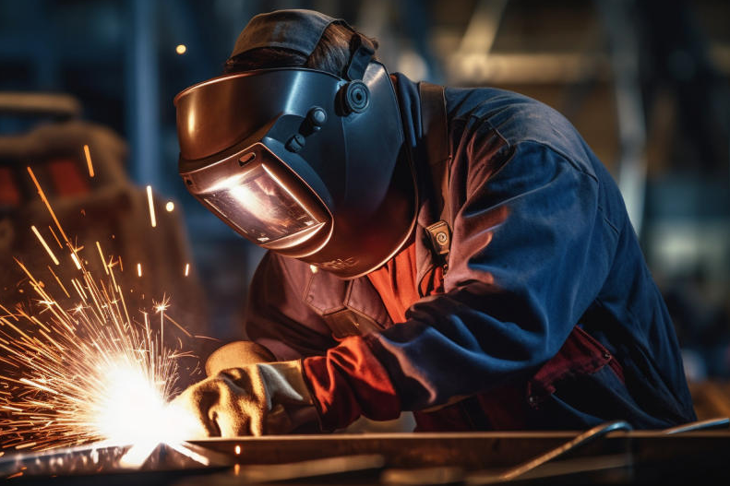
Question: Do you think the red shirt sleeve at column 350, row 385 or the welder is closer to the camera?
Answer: the red shirt sleeve

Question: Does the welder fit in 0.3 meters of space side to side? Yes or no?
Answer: no

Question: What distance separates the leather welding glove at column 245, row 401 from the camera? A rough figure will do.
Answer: 1.2 meters

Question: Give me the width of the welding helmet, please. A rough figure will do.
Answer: 0.3 meters

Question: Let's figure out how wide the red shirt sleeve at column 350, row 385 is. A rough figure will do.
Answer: 0.1 meters

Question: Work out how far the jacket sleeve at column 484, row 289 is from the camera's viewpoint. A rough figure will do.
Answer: 1.2 meters

